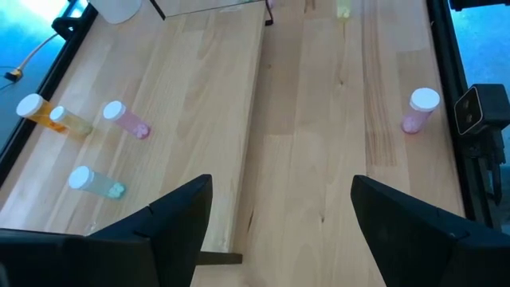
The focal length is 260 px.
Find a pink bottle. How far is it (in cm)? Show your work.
Pixel: (117, 114)
Edge pixels: (106, 106), (149, 132)
Size in the image = sqrt((149 - 106)^2 + (132 - 106)^2) = 50 px
Real size ≈ 6.5 cm
Depth = focal length * real size / size in the image = 260 * 6.5 / 50 = 33.8 cm
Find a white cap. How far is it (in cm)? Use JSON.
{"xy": [425, 99], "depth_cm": 27.1}
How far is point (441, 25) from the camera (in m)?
0.38
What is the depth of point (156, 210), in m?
0.07
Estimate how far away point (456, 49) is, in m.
0.35
